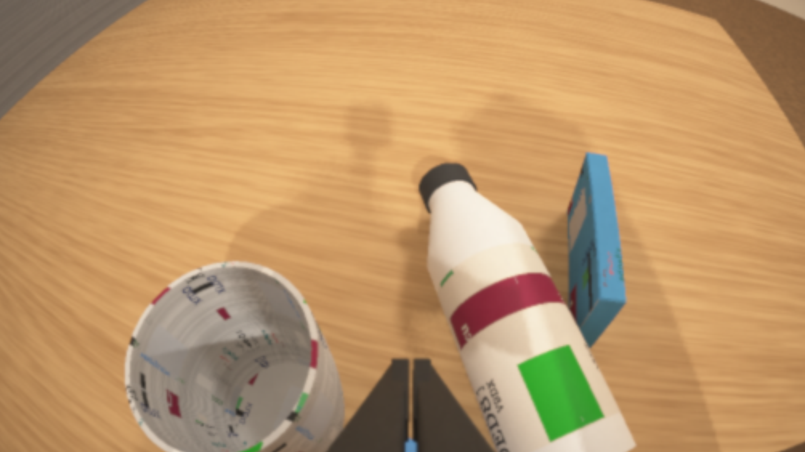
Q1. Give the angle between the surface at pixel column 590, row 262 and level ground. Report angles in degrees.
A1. ~88°

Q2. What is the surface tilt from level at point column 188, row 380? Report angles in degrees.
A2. ~85°

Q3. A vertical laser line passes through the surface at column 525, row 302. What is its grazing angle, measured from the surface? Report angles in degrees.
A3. ~88°

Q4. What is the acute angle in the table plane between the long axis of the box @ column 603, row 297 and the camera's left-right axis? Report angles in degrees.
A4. ~77°

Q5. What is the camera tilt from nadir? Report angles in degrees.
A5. ~39°

